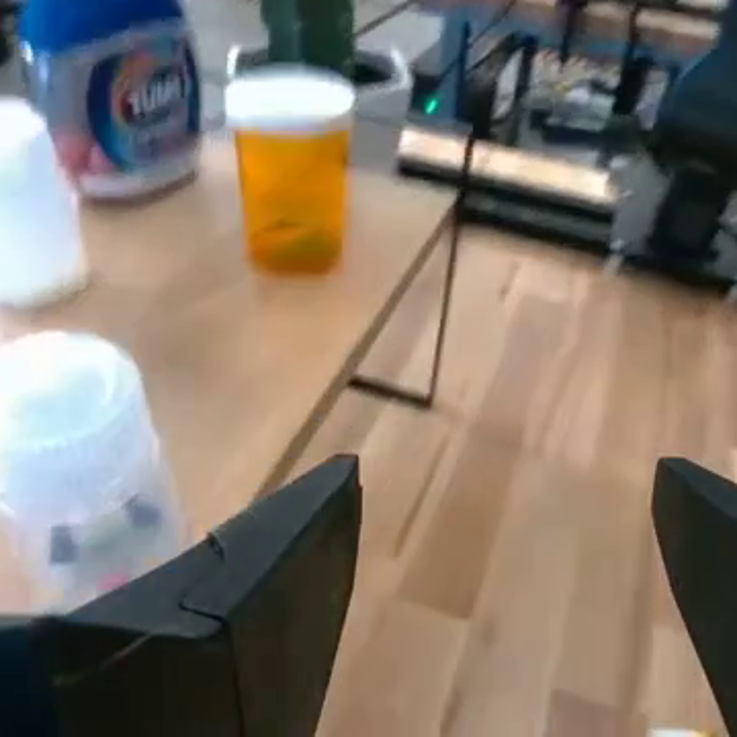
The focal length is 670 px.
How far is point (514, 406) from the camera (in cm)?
43.9
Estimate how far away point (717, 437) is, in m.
0.44
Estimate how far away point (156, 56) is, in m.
0.27
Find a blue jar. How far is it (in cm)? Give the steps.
Pixel: (103, 48)
Opposite edges: (33, 99), (199, 99)
Apparent size = 199 - 33 = 166 px
Real size: about 6.7 cm
Distance = focal length * real size / apparent size = 670 * 6.7 / 166 = 27.0 cm
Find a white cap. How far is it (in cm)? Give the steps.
Pixel: (285, 99)
Opposite edges: (226, 99), (355, 99)
Apparent size = 355 - 226 = 129 px
Real size: about 4.5 cm
Distance = focal length * real size / apparent size = 670 * 4.5 / 129 = 23.4 cm
